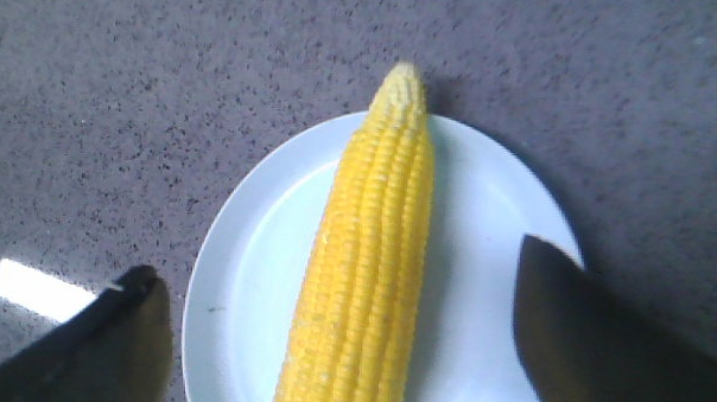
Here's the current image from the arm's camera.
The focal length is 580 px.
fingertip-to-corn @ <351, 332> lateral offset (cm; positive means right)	+0.3
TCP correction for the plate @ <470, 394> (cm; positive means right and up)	+5.1, -10.4
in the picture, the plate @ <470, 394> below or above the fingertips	below
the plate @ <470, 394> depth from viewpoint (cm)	23.3
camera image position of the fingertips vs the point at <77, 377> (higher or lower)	higher
